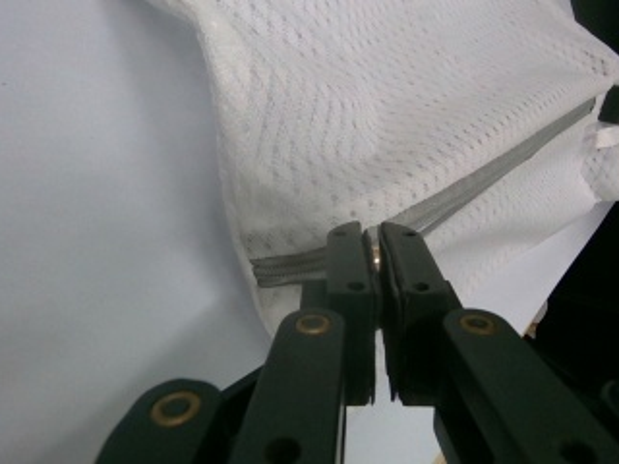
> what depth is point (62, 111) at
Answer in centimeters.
Roughly 11.4 cm
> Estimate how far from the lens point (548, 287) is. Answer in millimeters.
Roughly 304 mm
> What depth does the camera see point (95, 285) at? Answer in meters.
Roughly 0.116 m
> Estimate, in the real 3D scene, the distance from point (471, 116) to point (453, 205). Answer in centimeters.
Roughly 4.5 cm
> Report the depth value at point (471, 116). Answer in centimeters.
Roughly 19.7 cm
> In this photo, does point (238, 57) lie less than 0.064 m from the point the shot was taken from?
No
